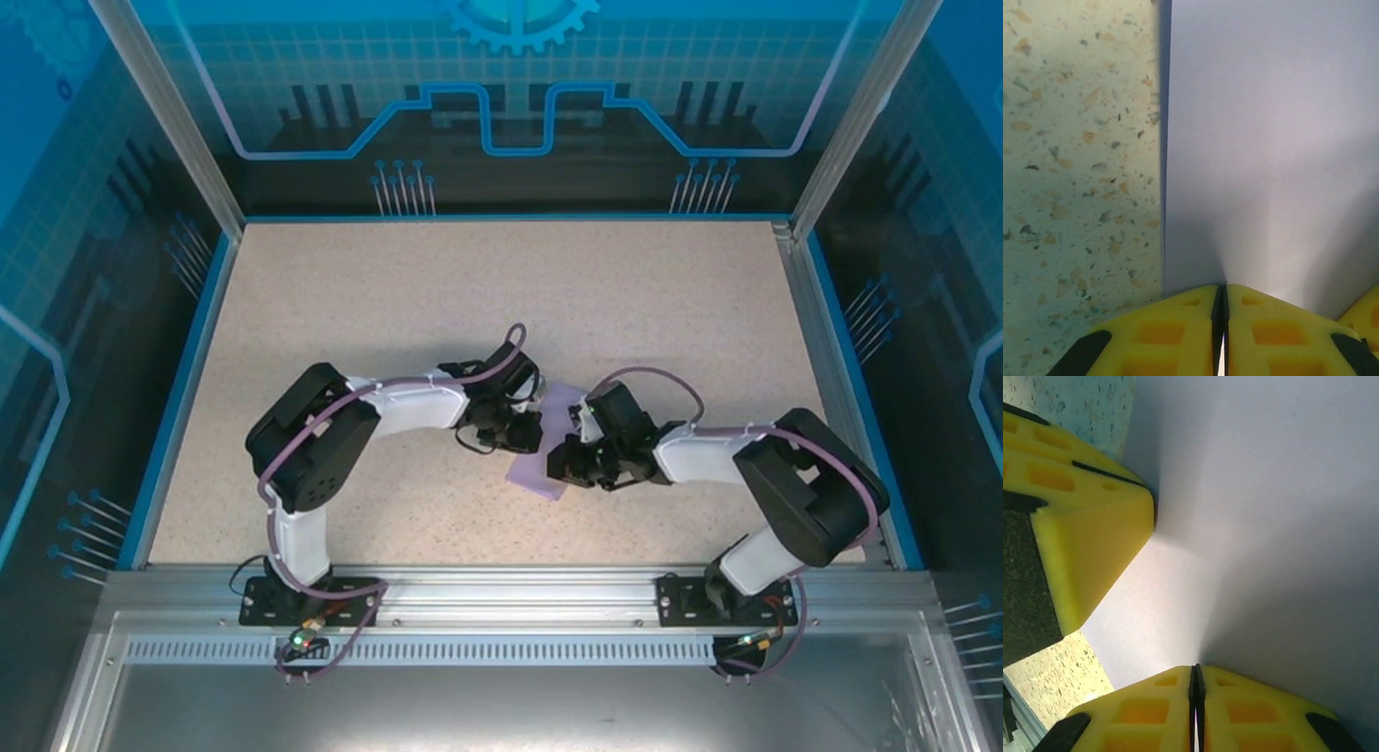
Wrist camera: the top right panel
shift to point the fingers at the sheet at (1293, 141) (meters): right: 0.022, then up: 0.044
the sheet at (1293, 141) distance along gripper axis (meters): 0.020
